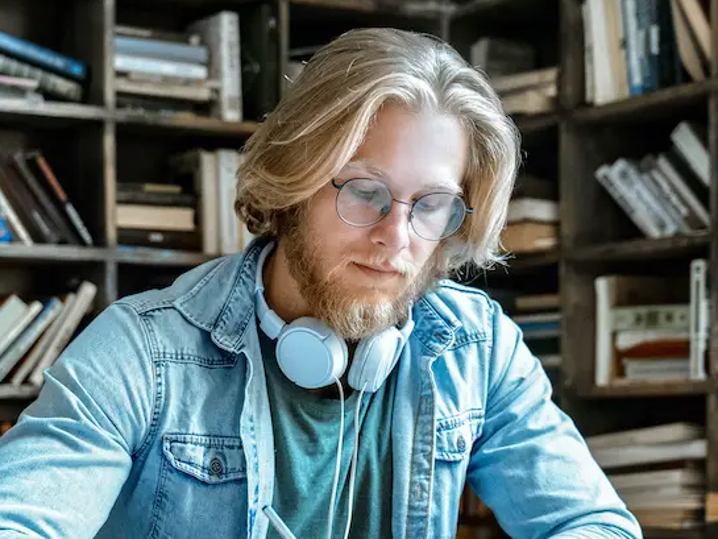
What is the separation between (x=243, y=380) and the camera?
1835mm

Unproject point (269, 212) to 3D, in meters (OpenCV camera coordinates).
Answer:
(-0.12, -0.08, 1.98)

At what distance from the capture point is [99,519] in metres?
1.62

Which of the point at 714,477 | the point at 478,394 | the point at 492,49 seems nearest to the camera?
the point at 478,394

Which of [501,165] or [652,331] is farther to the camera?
[652,331]

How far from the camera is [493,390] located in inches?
78.1

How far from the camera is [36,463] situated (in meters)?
1.56

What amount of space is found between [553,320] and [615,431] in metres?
0.34

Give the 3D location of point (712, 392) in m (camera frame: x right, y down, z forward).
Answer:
(0.84, 0.29, 3.40)

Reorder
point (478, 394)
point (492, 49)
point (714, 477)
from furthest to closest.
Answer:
point (492, 49)
point (714, 477)
point (478, 394)

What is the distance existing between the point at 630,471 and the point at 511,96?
1.10 m

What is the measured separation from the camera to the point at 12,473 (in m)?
1.54

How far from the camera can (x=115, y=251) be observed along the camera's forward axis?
12.2ft

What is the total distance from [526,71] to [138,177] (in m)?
1.19

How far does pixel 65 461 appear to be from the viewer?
158cm

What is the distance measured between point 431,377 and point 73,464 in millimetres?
534

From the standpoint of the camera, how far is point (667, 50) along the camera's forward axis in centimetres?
362

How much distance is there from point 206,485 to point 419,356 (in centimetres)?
35

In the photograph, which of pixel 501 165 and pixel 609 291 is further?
pixel 609 291

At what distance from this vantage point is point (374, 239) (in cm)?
181

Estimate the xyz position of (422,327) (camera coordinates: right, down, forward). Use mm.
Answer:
(87, 80, 1963)

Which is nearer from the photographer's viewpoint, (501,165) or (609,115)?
(501,165)

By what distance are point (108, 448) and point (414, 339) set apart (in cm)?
50
